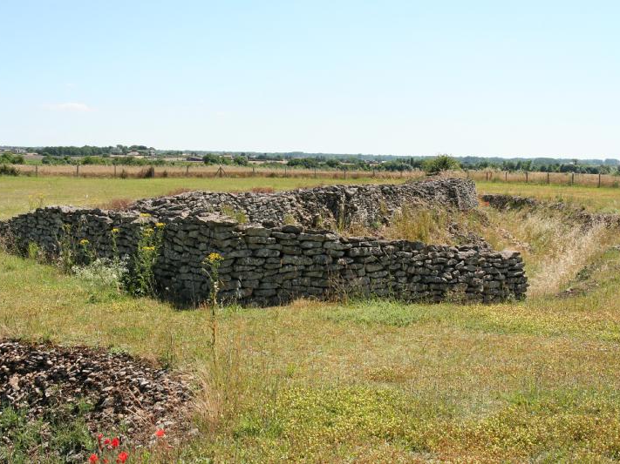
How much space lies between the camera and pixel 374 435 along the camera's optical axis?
18.0 feet

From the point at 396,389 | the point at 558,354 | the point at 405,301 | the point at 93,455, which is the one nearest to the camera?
the point at 93,455

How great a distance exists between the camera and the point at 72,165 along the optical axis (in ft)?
190

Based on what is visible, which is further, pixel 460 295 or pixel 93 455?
pixel 460 295

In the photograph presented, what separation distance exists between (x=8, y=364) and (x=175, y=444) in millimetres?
3723

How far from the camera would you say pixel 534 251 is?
848 inches

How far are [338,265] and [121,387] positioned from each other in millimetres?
5065

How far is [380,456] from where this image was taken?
510cm

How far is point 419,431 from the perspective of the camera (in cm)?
548

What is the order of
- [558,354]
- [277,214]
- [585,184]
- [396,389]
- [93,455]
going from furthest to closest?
1. [585,184]
2. [277,214]
3. [558,354]
4. [396,389]
5. [93,455]

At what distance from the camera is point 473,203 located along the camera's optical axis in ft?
86.4

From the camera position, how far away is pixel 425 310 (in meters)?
10.4

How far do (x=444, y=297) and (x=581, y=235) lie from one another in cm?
1273

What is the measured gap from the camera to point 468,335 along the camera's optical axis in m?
8.93

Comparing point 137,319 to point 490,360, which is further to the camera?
point 137,319

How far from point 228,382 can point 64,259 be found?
8.66m

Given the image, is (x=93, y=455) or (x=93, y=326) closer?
(x=93, y=455)

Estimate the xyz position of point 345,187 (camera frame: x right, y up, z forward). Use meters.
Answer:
(1.24, 1.54, 19.53)

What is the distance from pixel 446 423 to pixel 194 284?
6.45m

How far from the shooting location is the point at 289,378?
6901 millimetres

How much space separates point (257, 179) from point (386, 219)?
103ft

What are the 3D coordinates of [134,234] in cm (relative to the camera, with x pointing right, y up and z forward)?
(-374, -6, 1212)

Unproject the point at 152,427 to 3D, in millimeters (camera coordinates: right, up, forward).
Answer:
(-1666, -2063, 5986)
